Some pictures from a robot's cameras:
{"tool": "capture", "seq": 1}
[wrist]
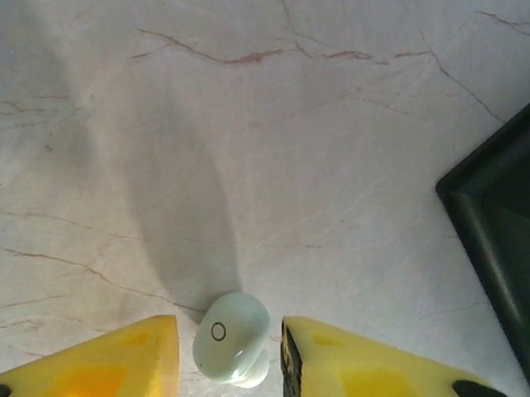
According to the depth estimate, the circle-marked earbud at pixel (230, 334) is 10.1 cm from the camera.
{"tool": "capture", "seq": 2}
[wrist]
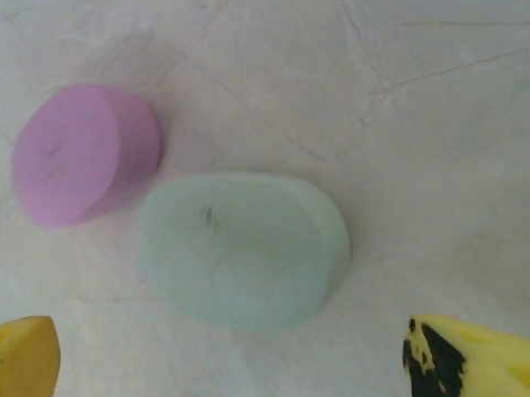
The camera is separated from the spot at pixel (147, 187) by 15.4 cm.
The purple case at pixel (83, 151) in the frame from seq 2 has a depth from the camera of 13.2 cm.
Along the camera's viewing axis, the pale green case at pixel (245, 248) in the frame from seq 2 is 10.8 cm out.
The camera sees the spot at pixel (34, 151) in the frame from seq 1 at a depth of 7.8 cm.
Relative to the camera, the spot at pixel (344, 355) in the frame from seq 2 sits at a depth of 12.8 cm.
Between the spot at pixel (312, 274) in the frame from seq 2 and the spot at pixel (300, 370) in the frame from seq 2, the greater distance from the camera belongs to the spot at pixel (300, 370) in the frame from seq 2.
